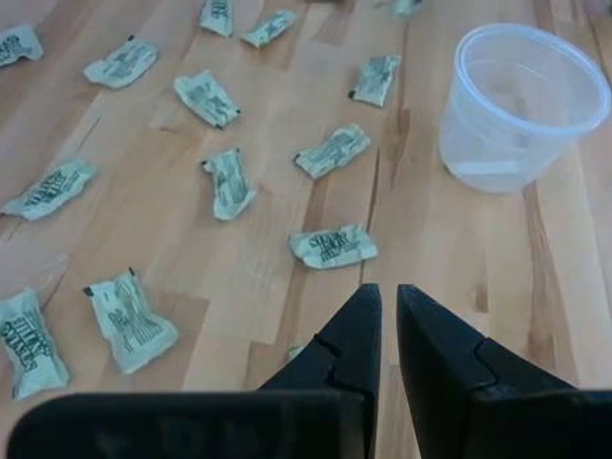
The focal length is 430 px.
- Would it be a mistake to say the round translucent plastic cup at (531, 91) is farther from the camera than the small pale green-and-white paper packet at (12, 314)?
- No
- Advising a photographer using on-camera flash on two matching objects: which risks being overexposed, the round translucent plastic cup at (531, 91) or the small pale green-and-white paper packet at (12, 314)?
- The small pale green-and-white paper packet
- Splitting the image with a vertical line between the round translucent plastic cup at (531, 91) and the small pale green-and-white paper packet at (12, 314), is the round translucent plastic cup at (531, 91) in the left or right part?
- Right
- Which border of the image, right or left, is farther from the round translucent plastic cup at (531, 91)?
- Left
